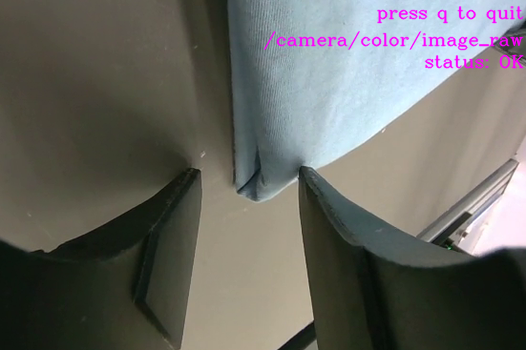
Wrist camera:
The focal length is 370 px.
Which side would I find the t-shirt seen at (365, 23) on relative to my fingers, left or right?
right
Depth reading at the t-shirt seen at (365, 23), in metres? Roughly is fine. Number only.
0.14
